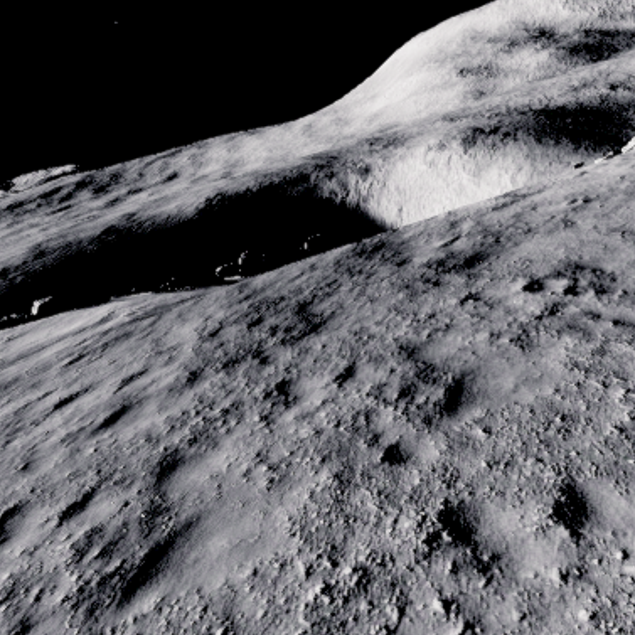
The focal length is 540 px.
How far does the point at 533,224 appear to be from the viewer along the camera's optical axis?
45.3ft

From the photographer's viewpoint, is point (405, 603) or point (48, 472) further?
point (48, 472)

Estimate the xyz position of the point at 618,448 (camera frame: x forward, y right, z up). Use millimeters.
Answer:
(5527, 3019, -1300)

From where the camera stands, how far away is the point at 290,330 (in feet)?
36.5

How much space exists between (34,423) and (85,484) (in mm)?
3229

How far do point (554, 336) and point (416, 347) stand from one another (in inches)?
81.8

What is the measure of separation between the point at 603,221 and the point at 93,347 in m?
12.8

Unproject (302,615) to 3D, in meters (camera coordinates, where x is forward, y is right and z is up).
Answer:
(4.69, -0.13, -2.47)

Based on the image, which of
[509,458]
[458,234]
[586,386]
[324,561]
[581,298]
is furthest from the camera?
[458,234]

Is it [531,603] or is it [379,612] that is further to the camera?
[379,612]

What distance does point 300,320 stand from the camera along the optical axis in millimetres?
11555

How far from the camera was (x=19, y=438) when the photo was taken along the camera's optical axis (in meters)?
9.62

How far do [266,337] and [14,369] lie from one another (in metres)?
7.17

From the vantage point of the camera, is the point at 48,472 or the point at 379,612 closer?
the point at 379,612

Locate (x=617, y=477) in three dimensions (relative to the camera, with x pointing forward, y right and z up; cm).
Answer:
(519, 281, -148)

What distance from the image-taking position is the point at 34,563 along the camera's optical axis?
6.27 m

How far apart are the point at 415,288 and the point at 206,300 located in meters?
6.39

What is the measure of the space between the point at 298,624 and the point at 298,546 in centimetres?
86

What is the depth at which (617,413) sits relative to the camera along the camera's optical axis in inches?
238

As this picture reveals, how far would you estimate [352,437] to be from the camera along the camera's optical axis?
695 cm

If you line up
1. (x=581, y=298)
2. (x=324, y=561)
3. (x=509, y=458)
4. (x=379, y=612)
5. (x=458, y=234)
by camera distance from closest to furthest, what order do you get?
(x=379, y=612), (x=324, y=561), (x=509, y=458), (x=581, y=298), (x=458, y=234)

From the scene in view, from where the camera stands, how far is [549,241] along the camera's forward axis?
12.2 m

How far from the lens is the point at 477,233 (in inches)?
568
